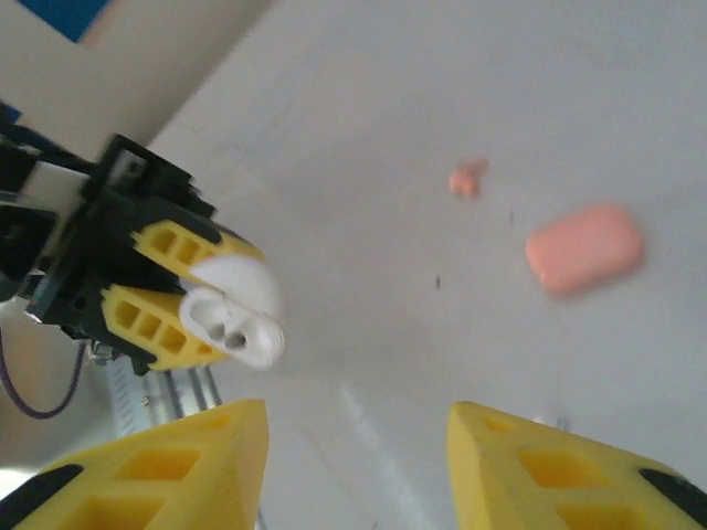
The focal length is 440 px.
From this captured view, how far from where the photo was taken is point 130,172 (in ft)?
0.675

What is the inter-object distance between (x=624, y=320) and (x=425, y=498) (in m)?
0.160

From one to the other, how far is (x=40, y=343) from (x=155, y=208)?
548 mm

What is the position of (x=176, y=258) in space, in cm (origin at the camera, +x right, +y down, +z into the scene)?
(-7.6, -0.3, 18.9)

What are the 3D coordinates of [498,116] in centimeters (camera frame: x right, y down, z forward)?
(11.5, -11.6, 33.8)

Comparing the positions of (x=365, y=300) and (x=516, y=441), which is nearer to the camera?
(x=516, y=441)

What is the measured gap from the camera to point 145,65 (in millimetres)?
627

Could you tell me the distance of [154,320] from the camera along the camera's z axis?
19.1 centimetres

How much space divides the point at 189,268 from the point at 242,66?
18.71 inches

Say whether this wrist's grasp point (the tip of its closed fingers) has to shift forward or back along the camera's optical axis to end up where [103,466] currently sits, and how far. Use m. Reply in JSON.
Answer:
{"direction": "back", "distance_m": 0.031}

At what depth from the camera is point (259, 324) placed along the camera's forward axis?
0.581 feet

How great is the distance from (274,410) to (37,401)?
39.6 centimetres

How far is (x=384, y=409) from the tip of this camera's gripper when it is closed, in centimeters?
22.1

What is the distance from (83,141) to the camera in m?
0.653

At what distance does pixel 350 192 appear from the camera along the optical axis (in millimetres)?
392

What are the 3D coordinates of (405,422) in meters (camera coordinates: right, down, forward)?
(0.037, 0.106, 0.292)

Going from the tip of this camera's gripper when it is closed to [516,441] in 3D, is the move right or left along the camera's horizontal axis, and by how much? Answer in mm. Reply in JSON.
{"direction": "right", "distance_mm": 26}

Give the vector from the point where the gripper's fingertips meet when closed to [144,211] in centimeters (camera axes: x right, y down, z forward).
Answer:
(-9.3, -5.7, 9.7)

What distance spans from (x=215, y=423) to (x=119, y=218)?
0.148 meters

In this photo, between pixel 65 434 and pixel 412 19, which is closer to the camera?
pixel 412 19

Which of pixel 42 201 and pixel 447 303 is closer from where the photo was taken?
pixel 42 201

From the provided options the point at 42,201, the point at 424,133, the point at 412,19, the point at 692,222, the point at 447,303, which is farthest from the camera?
the point at 412,19

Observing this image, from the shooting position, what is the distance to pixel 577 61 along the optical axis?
0.319 meters

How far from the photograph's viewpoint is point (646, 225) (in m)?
0.257

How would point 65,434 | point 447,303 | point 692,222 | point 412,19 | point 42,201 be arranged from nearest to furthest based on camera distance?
point 42,201, point 692,222, point 447,303, point 412,19, point 65,434

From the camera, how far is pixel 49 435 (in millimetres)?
511

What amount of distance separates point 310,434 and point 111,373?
0.289m
